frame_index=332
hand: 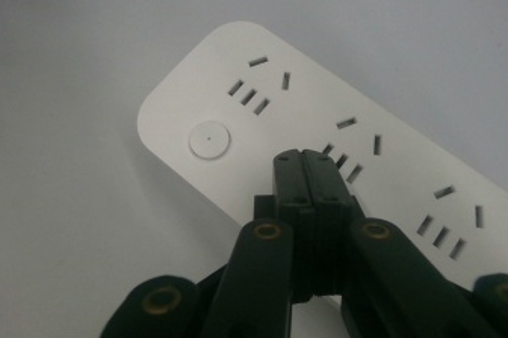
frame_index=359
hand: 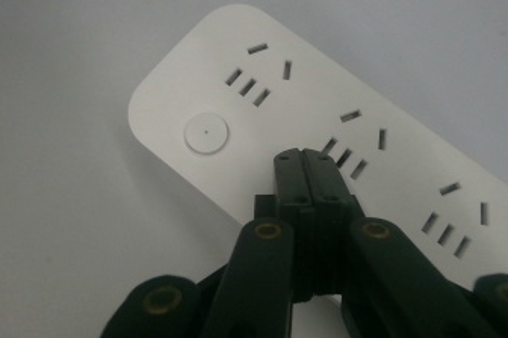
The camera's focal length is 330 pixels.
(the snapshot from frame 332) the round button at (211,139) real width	0.015 metres
